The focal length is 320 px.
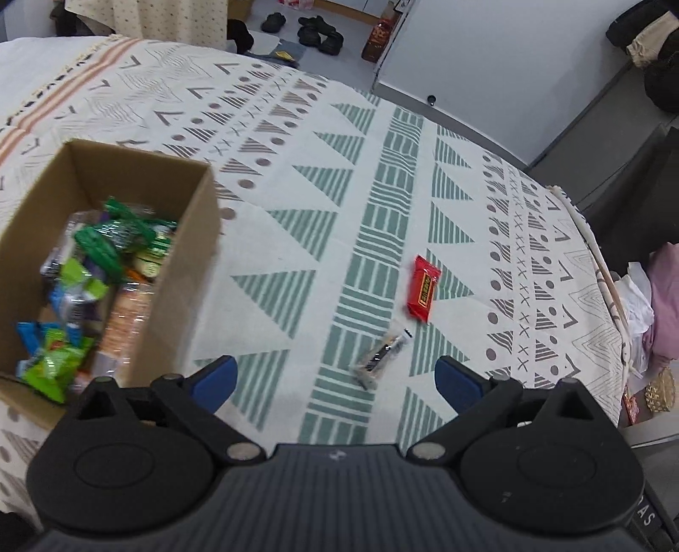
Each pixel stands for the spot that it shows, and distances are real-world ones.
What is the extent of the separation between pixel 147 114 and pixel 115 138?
0.215ft

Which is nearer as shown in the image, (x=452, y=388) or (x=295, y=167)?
(x=452, y=388)

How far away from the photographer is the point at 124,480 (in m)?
0.04

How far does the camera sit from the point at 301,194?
34.3 centimetres

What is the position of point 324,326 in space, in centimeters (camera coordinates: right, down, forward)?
(-1.0, 3.9, 28.3)

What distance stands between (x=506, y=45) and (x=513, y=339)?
4.346 ft

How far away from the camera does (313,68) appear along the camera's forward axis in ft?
4.23

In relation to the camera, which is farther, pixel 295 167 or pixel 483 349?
pixel 295 167

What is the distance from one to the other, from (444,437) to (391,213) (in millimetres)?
332

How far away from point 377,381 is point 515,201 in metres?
0.40

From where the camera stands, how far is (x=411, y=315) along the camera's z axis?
315mm

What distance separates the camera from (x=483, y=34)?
91.2 cm

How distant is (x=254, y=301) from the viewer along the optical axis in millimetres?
274

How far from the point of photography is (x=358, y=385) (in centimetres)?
26.7

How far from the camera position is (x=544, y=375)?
333 millimetres

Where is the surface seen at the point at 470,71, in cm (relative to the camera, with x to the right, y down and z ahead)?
(60.5, -94.9, 109.1)

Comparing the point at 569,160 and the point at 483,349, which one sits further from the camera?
the point at 569,160

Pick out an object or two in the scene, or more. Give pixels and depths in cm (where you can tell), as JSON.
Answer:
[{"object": "patterned bedspread", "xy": [297, 238], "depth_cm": 31.5}, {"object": "cardboard box", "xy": [191, 255], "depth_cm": 20.0}, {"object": "small clear-wrapped dark snack", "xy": [381, 355]}, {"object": "red candy bar", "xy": [423, 288], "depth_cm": 31.6}]
